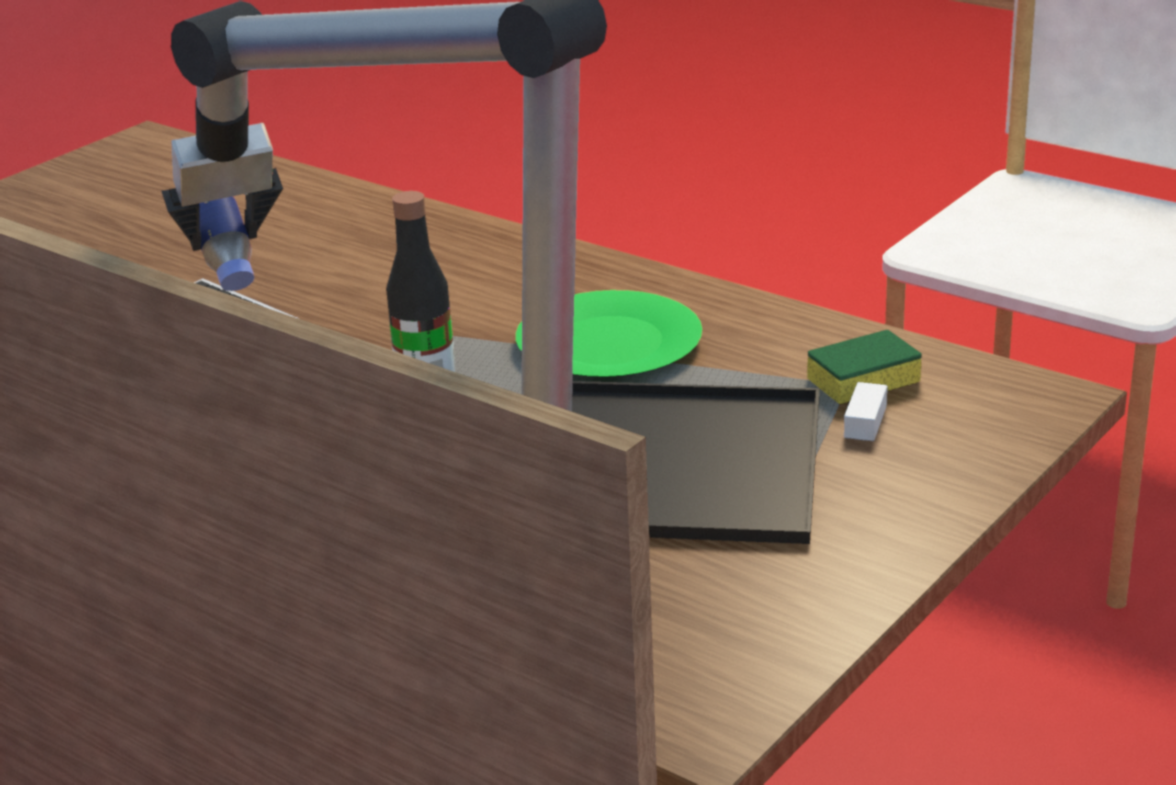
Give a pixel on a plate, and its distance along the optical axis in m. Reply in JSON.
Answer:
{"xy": [628, 332], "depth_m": 1.984}

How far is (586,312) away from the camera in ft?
6.64

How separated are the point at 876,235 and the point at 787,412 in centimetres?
211.2

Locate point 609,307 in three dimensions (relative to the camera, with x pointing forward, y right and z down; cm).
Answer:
(202.8, 2.4, -9.3)

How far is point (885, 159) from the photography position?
4226 millimetres

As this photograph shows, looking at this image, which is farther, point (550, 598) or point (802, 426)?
point (802, 426)

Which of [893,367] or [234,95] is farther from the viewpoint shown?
[893,367]

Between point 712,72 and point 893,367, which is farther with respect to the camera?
point 712,72

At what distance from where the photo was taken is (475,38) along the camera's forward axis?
50.81 inches

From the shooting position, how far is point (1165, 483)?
2988mm

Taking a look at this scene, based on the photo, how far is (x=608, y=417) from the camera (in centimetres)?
182.8

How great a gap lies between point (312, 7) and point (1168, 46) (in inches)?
127.33

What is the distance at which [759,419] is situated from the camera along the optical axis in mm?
1812

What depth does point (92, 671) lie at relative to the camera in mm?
1620

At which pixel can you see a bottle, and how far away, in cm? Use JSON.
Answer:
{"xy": [226, 243], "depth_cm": 161.3}

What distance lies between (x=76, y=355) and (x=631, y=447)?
0.53m

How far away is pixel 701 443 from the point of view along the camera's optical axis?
177.7cm

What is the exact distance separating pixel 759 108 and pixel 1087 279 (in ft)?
6.66

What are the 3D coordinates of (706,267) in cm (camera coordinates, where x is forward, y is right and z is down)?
(376.6, 24.1, -25.2)
